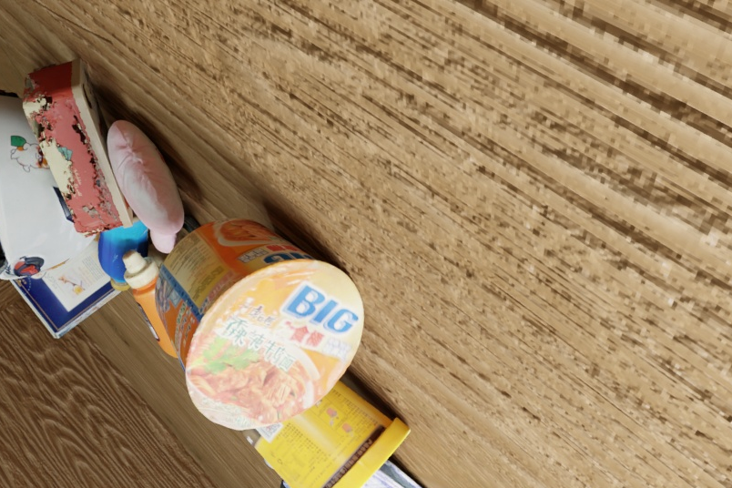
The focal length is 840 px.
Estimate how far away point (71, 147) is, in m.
0.83
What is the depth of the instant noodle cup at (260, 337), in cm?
66.6
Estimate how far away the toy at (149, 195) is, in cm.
85.1
